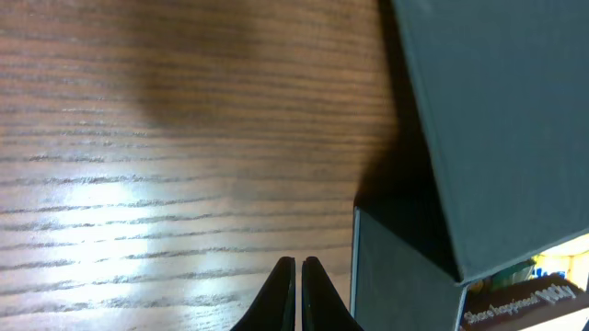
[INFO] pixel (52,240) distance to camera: 133 mm
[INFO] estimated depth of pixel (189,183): 148 mm
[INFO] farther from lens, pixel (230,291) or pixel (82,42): pixel (230,291)
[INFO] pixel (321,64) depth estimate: 155 mm
